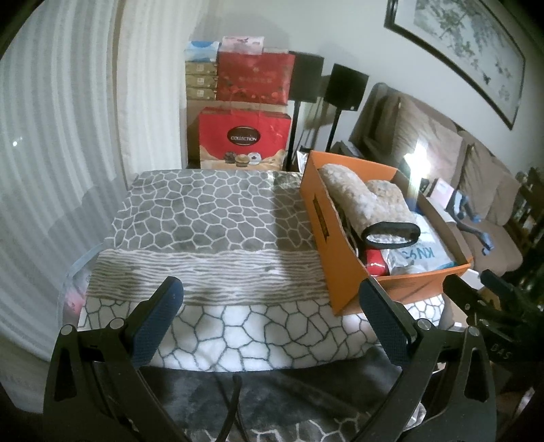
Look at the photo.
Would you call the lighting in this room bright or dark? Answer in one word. Bright
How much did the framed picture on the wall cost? I can't tell its price from the photo.
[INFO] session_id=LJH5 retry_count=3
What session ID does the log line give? The session ID is LJH5.
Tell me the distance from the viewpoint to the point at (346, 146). 1.09 m
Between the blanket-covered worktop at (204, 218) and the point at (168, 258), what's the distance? 0.10 m
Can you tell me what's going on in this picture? Black gripper jaws reach toward a table with a stone-patterned covering, where an orange box full of assorted items sits near some red boxes, with a couch and a framed picture behind.
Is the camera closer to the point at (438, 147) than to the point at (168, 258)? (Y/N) N
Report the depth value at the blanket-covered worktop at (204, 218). 0.36 m
